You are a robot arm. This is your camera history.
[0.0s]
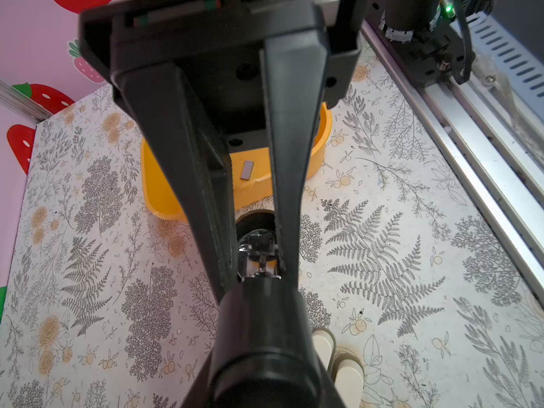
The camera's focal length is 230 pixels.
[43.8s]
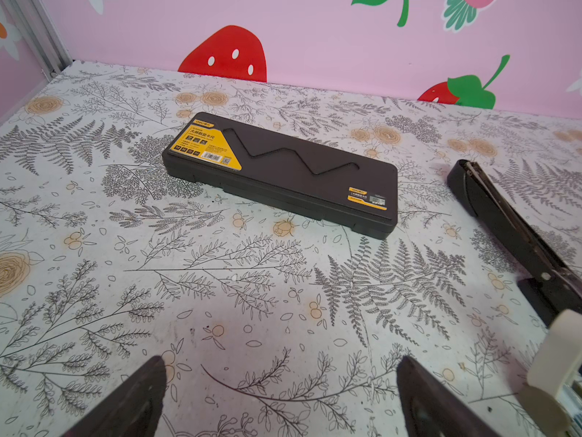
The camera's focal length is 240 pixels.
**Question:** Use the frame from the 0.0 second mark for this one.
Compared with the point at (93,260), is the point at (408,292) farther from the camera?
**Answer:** no

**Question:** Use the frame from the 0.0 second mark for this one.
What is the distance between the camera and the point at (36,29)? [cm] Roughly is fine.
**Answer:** It's 47 centimetres away.

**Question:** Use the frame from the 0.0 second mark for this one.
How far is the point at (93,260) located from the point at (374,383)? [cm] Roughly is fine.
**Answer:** Looks like 42 centimetres.

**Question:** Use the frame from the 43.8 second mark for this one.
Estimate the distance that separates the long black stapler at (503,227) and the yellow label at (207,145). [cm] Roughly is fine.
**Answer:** About 32 centimetres, straight-line.

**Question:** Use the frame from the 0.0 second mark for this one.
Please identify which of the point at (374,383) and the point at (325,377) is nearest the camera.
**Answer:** It looks like the point at (325,377) is nearer.

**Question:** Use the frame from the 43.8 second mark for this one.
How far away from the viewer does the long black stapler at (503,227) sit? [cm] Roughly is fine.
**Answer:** About 26 centimetres.

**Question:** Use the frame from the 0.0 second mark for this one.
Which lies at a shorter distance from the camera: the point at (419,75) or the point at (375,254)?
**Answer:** The point at (375,254) is in front.

